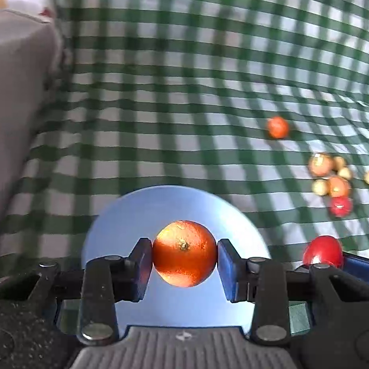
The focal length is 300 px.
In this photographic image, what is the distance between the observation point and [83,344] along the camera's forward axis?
57 millimetres

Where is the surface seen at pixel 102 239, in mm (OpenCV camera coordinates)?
(-83, 56, 290)

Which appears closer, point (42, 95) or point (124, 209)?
point (124, 209)

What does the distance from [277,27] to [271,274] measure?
1.988 feet

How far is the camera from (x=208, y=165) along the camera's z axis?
42.1 centimetres

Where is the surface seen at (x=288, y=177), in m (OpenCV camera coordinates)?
(0.160, -0.011, 0.437)

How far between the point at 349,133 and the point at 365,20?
304 mm

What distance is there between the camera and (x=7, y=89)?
28.6 cm

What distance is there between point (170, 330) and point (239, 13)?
23.75 inches

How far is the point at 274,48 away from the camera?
0.573 metres

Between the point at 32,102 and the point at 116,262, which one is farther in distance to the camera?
the point at 32,102

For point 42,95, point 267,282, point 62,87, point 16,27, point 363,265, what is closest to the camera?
point 267,282

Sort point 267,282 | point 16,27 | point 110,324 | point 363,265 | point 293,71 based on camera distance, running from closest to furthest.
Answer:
point 110,324, point 267,282, point 363,265, point 16,27, point 293,71

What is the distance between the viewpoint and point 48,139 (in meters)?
0.387

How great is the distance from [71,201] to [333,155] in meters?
0.435

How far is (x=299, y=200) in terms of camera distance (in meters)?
0.408

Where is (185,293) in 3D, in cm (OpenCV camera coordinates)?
(0.1, 11.0, 28.7)

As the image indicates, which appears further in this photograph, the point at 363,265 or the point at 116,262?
the point at 363,265

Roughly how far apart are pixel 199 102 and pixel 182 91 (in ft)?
0.134

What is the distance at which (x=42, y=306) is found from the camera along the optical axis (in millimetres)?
67

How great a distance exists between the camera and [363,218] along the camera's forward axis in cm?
40.9

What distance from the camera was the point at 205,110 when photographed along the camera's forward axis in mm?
499

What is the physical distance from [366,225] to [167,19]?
1.674 ft
